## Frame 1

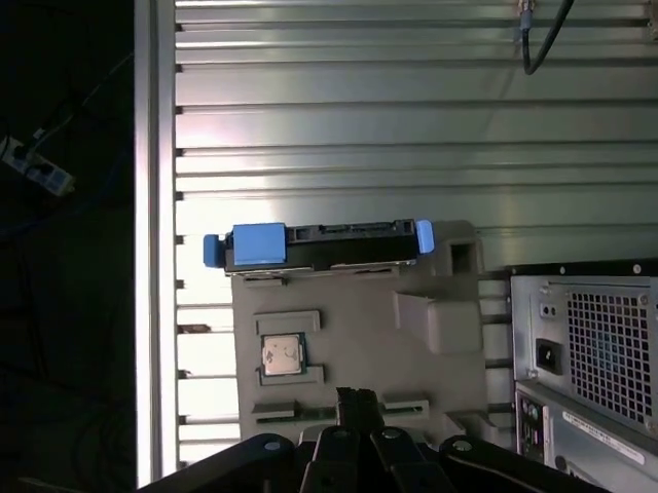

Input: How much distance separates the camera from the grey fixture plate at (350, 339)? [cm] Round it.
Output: 35 cm
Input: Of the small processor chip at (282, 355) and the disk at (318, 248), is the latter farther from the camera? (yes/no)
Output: no
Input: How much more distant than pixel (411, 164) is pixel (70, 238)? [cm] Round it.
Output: 75 cm
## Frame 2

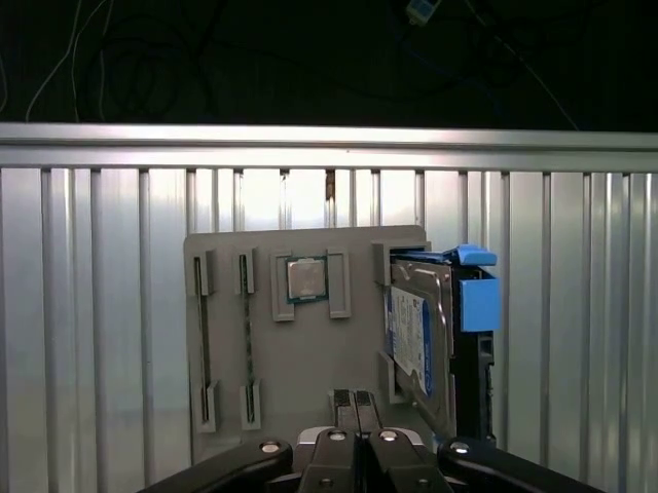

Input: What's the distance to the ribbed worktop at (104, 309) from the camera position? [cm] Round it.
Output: 34 cm
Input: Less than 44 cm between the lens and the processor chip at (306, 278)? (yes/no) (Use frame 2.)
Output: yes
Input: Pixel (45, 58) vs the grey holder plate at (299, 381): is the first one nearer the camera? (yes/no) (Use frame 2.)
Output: no
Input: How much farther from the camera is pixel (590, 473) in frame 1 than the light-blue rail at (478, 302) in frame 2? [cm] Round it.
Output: 5 cm
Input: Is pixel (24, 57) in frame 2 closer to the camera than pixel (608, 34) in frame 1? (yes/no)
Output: no
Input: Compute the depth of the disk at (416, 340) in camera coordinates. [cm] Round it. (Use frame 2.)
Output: 26 cm
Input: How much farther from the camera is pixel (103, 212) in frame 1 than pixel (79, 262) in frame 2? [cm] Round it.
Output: 79 cm
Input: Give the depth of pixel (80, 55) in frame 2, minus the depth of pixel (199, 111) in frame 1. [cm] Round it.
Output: 72 cm
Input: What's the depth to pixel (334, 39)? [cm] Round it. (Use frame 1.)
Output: 37 cm
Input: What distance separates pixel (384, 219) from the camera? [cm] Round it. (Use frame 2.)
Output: 36 cm
